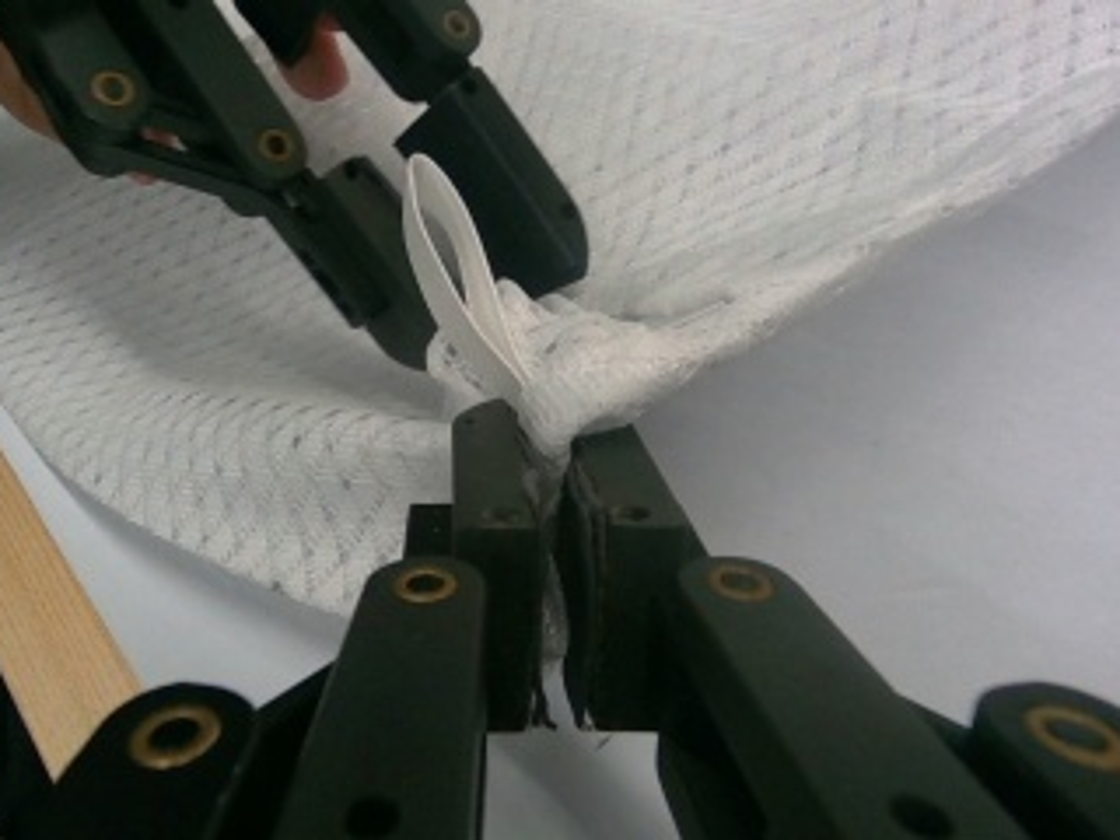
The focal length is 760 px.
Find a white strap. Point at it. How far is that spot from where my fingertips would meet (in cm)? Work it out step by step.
Where the fingertips would meet: pixel (531, 463), depth ≈ 11.2 cm
White strap: pixel (470, 320), depth ≈ 10.4 cm
Ahead = object depth - fingertip depth = 10.4 - 11.2 = -0.8 cm
Right of the fingertips ≈ -0.9 cm
Down from the fingertips ≈ -2.0 cm
Distance = √(ahead² + right² + down²) = √((-0.8)² + (-0.9)² + (-2.0)²) = 2.3 cm
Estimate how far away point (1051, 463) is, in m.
0.127
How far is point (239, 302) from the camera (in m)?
0.190
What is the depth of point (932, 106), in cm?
15.0
